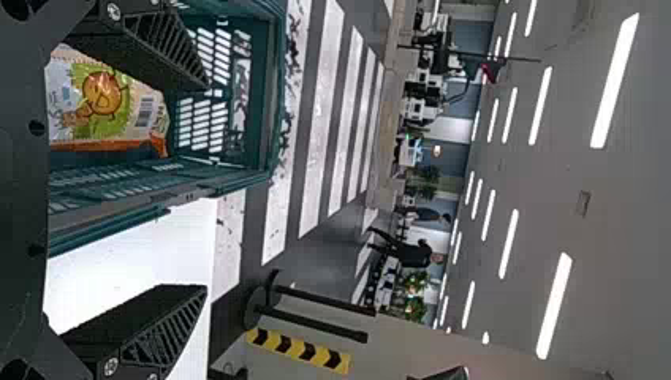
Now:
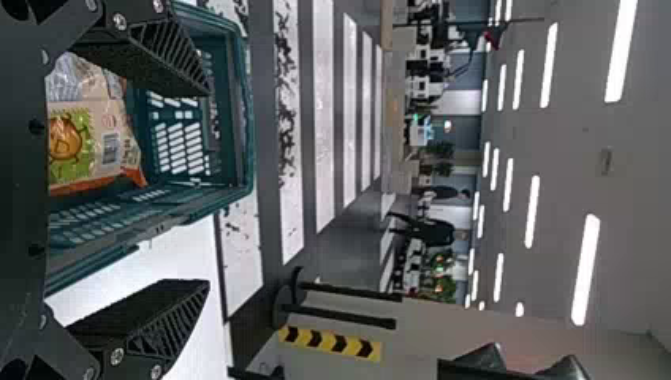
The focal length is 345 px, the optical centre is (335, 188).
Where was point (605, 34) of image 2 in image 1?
[596, 83]
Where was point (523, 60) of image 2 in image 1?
[516, 97]
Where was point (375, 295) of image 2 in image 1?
[349, 307]
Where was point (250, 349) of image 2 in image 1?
[218, 347]
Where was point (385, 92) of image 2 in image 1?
[381, 109]
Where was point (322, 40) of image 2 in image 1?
[329, 48]
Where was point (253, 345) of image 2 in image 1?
[221, 344]
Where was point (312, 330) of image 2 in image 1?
[282, 334]
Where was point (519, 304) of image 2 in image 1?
[486, 333]
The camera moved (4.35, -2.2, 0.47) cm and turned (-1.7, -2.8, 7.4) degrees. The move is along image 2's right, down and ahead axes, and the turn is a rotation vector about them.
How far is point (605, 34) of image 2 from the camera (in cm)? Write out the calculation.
Same point in image 1: (596, 83)
Lens distortion: small
Corrected for the turn = (596, 83) rotated by (1.7, 2.8, -7.4) degrees = (609, 32)
Parallax in x = 609 − 605 = 4 px, too small to triangulate
Depth by eye ≈ 363.3 cm
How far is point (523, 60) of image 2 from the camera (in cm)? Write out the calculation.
Same point in image 1: (516, 97)
Lens distortion: small
Corrected for the turn = (516, 97) rotated by (1.7, 2.8, -7.4) degrees = (525, 59)
Parallax in x = 525 − 523 = 2 px, too small to triangulate
Depth by eye ≈ 739.9 cm
